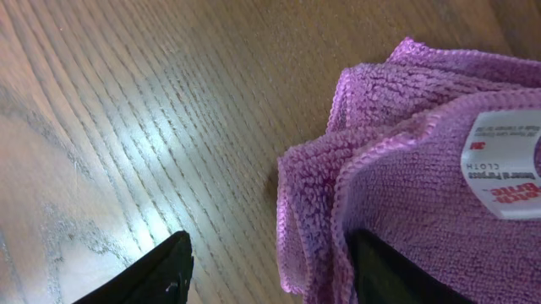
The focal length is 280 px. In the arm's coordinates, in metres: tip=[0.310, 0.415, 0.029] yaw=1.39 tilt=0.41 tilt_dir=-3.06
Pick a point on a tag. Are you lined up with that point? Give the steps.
Tag: at (499, 152)
Going straight down, the gripper lands at: (277, 220)
Gap right in the picture ≈ 0.079 m
Gap up in the picture ≈ 0.036 m
Picture right, in the arm's axes = (cos(yaw), sin(yaw)) = (cos(1.39), sin(1.39)) = (0.180, 0.984)
Picture up, in the arm's axes = (-sin(yaw), cos(yaw)) = (-0.984, 0.180)
Move = gap right × picture right + gap up × picture up = 0.079 × (0.180, 0.984) + 0.036 × (-0.984, 0.180) = (-0.021, 0.084) m
Goal = tip + move = (0.310, 0.415) + (-0.021, 0.084) = (0.289, 0.499) m
Distance to move = √((-0.021)² + 0.084²) = 0.087 m
Lined up (within 0.02 m)? 0.087 ≥ 0.02, so no
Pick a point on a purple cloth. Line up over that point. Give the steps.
Purple cloth: at (373, 178)
Going straight down, the gripper lands at: (277, 220)
Gap right in the picture ≈ 0.037 m
Gap up in the picture ≈ 0.025 m
Picture right, in the arm's axes = (cos(yaw), sin(yaw)) = (cos(1.39), sin(1.39)) = (0.180, 0.984)
Picture up, in the arm's axes = (-sin(yaw), cos(yaw)) = (-0.984, 0.180)
Move = gap right × picture right + gap up × picture up = 0.037 × (0.180, 0.984) + 0.025 × (-0.984, 0.180) = (-0.018, 0.041) m
Goal = tip + move = (0.310, 0.415) + (-0.018, 0.041) = (0.292, 0.456) m
Distance to move = √((-0.018)² + 0.041²) = 0.045 m
Already lined up (within 0.02 m)? 0.045 ≥ 0.02, so no
